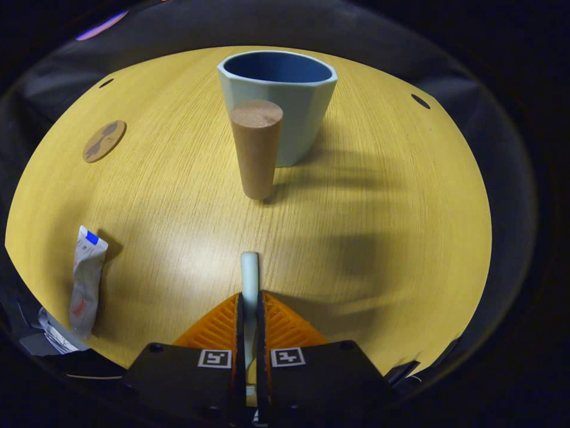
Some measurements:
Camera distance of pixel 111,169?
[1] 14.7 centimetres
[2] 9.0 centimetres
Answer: 1
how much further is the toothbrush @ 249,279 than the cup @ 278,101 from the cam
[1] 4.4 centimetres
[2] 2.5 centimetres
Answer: 1
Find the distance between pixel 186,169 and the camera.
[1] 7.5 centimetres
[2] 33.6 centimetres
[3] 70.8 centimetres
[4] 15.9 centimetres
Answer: 4
